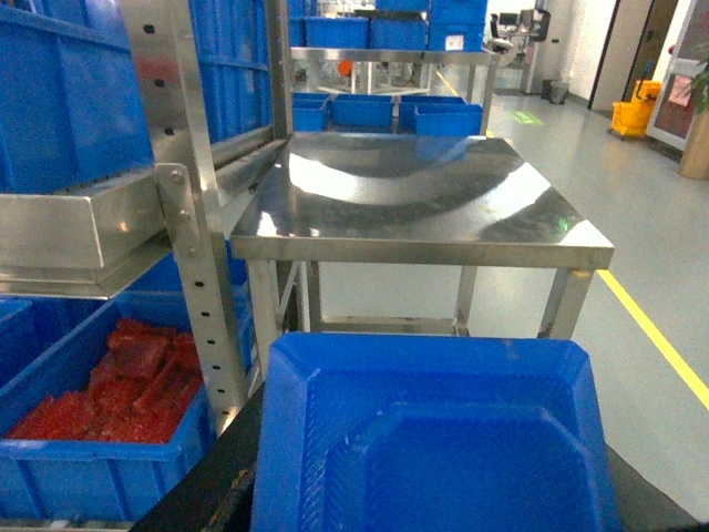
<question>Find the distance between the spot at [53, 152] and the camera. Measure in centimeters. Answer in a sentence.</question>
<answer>The distance from the camera to the spot at [53, 152] is 47 cm.</answer>
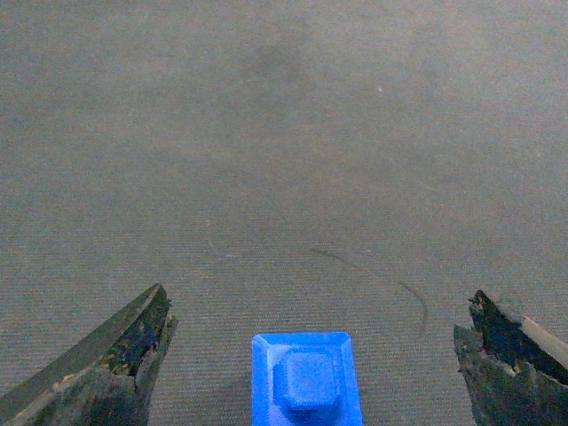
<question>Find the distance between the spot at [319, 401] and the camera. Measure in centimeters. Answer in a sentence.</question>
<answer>The distance from the camera to the spot at [319, 401] is 13 cm.</answer>
